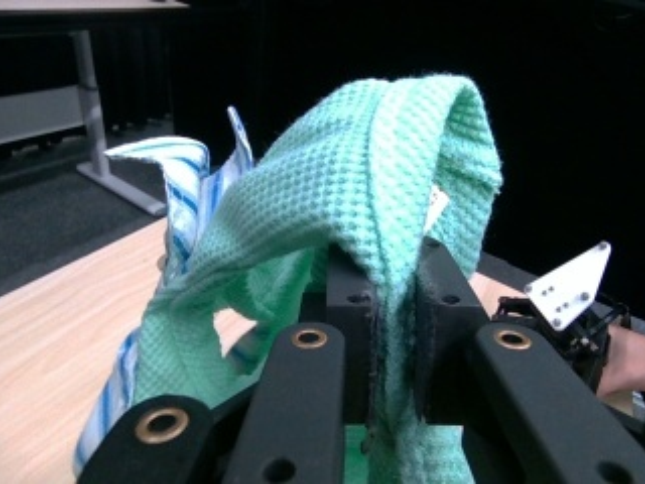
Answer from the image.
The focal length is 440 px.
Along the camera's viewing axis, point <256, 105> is 1.54 m out.
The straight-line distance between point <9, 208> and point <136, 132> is 0.84 m.
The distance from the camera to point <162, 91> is 2.45 m.
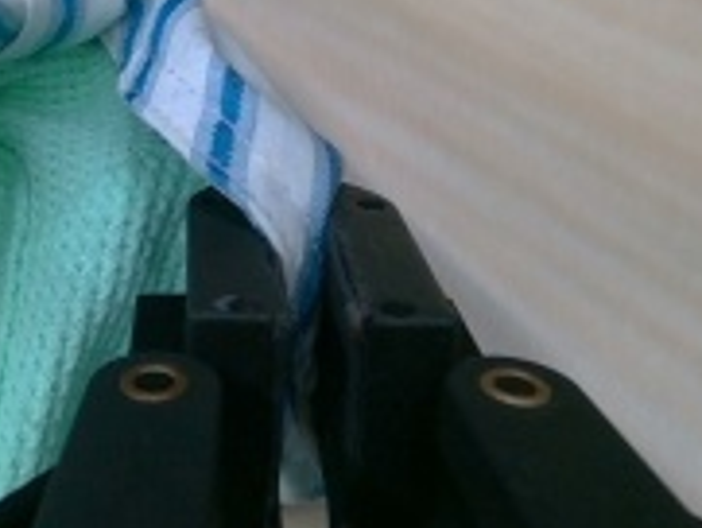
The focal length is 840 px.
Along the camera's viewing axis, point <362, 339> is 0.08 m out.
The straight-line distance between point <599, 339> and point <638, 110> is 0.04 m.
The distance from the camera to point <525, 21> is 0.15 m.
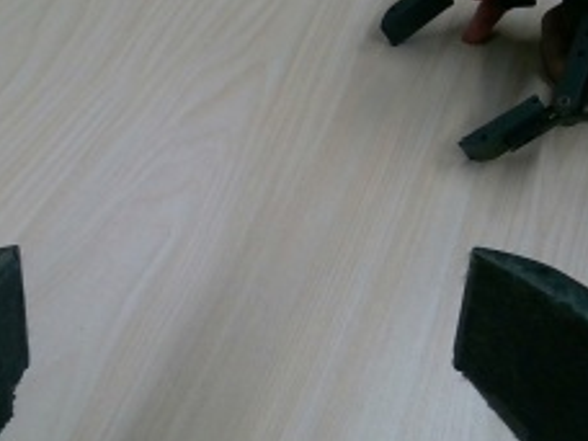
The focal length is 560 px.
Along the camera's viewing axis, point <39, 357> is 0.21 m out.
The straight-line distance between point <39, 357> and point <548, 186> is 0.27 m.
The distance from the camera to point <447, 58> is 0.36 m.
